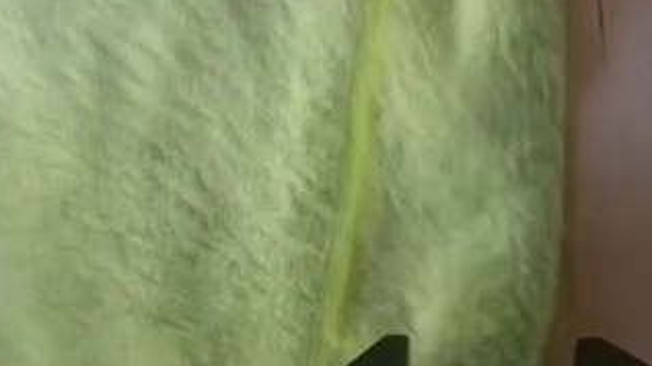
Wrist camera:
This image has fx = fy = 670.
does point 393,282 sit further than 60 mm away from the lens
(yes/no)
Yes.
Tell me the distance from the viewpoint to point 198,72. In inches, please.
5.7 in.
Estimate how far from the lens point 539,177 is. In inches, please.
4.4 in.
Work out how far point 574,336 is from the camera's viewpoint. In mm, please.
111 mm.
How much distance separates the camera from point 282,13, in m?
0.138 m.
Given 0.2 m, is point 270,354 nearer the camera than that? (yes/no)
Yes.
